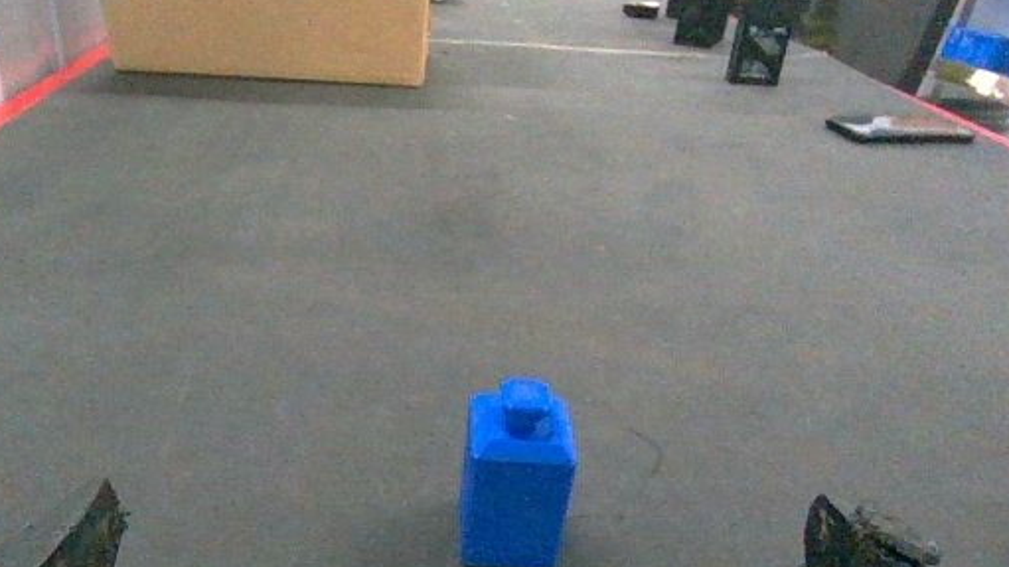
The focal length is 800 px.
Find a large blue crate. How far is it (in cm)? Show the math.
Location: (522, 443)
Edge pixels: (465, 470), (573, 480)
Size in the image = √((573 - 465)² + (480 - 470)²) = 108 px
Physical size ≈ 4.7 cm
Distance = focal length · physical size / size in the image = 800 · 4.7 / 108 = 34.8 cm
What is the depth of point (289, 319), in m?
0.569
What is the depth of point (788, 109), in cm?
114.1
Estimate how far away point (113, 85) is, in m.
1.090
